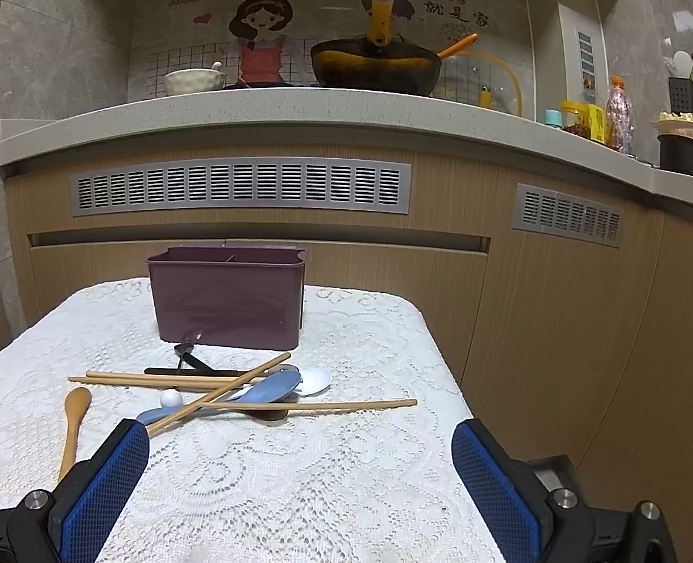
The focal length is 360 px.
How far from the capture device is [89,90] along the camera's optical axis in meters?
0.725

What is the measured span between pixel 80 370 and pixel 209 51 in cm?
105.1

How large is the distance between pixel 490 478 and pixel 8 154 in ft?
2.731

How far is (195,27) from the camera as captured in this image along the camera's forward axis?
2.930 ft

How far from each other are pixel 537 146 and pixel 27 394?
2.589ft

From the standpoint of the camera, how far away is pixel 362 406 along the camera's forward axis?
0.319m

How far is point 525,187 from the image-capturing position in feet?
1.843

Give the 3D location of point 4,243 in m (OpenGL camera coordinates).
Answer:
(-0.697, 0.104, -0.493)

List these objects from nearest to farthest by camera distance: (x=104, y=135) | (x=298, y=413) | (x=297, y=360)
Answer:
(x=298, y=413) < (x=297, y=360) < (x=104, y=135)

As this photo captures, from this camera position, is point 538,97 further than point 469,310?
Yes

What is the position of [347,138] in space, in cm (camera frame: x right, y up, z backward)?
(0.7, 22.0, -52.6)

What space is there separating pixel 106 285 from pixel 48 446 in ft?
1.346

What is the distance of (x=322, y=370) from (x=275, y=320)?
7.9 centimetres

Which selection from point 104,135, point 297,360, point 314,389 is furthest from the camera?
point 104,135

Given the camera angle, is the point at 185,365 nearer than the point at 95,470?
No

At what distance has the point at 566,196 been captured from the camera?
570 millimetres

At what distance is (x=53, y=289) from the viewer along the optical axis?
557 mm

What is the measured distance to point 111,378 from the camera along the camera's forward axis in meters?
0.306

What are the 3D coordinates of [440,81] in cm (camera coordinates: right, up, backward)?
(31.2, 63.5, -99.6)

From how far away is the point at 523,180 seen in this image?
0.558 meters

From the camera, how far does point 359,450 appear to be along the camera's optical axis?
0.269 meters

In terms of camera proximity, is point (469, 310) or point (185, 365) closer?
point (185, 365)

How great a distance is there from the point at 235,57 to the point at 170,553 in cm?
121.0
